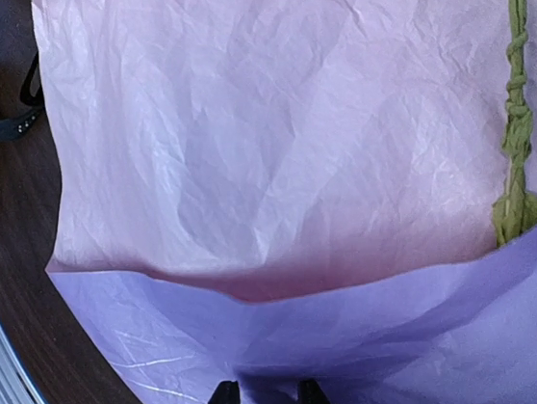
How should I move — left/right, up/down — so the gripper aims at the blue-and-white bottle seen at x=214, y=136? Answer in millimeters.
No blue-and-white bottle visible
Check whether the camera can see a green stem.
Yes
